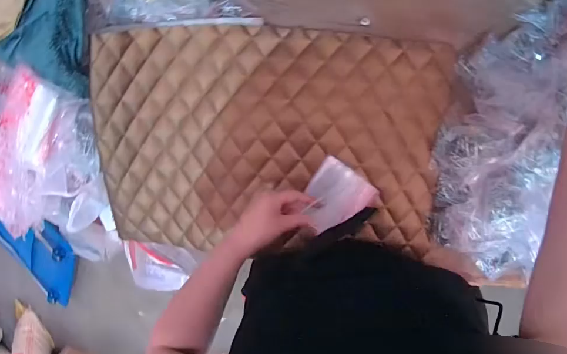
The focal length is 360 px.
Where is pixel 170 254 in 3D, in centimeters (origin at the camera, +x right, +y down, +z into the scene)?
(-31.2, 20.2, 92.8)

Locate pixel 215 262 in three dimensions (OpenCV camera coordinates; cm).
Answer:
(-9.6, 11.3, 47.6)

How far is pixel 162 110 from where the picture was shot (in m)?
0.61

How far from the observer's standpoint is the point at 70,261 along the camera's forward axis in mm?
1649

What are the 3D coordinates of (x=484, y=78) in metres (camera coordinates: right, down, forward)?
(0.308, -0.160, 0.490)

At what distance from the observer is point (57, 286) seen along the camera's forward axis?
1663 mm

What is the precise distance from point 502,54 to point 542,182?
0.22 meters

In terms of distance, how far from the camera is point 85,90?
547mm

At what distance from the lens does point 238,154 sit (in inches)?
25.06

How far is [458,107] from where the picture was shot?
1.795 feet

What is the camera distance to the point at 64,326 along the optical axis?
5.871 feet

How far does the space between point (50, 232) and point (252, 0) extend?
1.57 meters

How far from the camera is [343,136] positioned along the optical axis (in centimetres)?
59.7

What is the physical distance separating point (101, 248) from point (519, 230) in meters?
1.13

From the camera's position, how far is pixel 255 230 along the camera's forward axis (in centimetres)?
49.4
